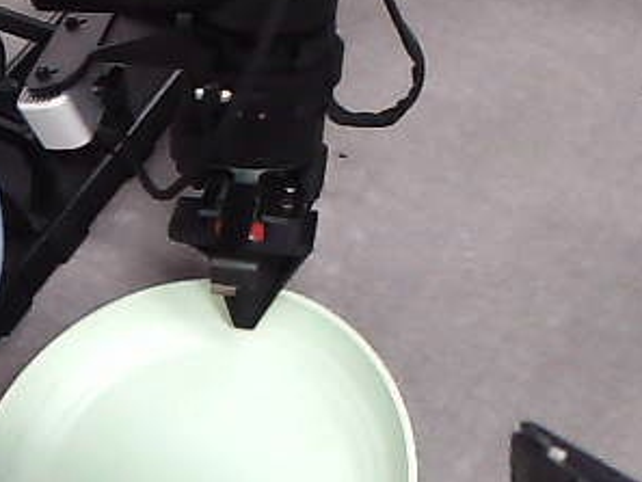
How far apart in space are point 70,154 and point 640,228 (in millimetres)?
301

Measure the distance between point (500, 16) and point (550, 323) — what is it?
20.3 centimetres

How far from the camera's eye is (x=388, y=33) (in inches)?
22.95

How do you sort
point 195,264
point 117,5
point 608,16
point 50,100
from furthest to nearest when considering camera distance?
point 608,16
point 195,264
point 50,100
point 117,5

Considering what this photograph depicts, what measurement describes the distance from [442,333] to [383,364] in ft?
0.102

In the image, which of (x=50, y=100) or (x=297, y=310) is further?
(x=297, y=310)

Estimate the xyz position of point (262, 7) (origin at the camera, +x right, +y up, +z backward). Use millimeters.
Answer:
(-20, 79, -334)

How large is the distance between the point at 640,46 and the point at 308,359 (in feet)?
0.848

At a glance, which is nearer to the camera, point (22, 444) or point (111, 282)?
point (22, 444)

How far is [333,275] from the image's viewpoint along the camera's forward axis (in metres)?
0.496

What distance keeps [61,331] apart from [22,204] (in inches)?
2.93

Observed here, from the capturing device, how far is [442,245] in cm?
49.5

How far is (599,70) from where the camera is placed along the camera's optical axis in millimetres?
544

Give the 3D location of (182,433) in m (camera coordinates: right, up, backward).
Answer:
(-0.065, -0.090, -0.454)

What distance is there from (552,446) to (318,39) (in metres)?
0.251

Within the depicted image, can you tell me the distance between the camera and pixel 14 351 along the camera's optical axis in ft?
1.634

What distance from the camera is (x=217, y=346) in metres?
0.471

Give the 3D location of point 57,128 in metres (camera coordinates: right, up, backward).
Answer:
(-0.110, 0.047, -0.405)

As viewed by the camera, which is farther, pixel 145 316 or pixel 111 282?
pixel 111 282

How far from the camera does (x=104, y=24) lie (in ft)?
1.245

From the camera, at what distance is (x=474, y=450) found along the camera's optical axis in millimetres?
434

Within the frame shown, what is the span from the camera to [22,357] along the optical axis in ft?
1.624

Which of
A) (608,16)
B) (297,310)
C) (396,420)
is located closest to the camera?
(396,420)
